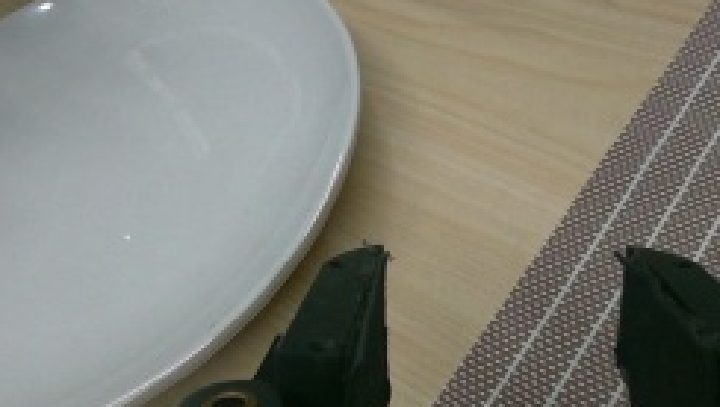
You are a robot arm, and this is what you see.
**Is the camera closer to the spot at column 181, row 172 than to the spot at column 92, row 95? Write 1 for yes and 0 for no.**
1

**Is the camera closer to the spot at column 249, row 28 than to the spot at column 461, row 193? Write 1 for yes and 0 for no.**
0

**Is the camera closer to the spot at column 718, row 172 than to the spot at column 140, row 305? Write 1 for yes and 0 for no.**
1

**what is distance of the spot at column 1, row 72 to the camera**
Roughly 286 mm.

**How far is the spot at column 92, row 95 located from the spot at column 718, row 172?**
Somewhere around 231 mm.

